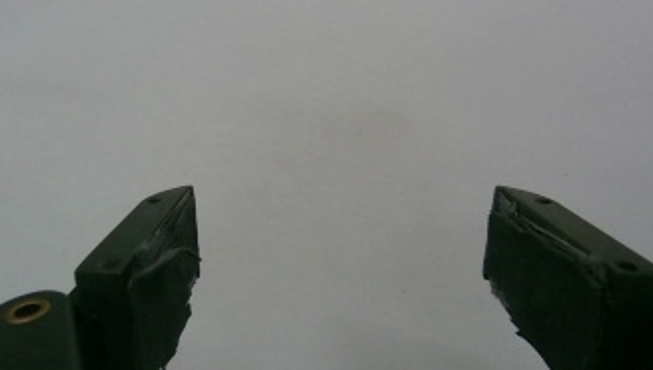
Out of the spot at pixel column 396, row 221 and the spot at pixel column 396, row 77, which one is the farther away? The spot at pixel column 396, row 77 is more distant.
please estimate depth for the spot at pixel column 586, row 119 Somewhere near 7.8 inches.
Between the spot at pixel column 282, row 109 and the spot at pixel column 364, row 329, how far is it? Just about 4.3 inches.
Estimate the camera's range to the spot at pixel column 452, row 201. The spot at pixel column 452, row 201 sits about 7.1 inches away.
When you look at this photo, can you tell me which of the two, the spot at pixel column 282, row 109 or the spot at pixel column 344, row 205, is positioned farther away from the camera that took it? That's the spot at pixel column 282, row 109.
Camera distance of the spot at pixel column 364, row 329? The spot at pixel column 364, row 329 sits about 6.1 inches away.
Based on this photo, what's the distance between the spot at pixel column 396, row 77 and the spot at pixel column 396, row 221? 3.1 inches
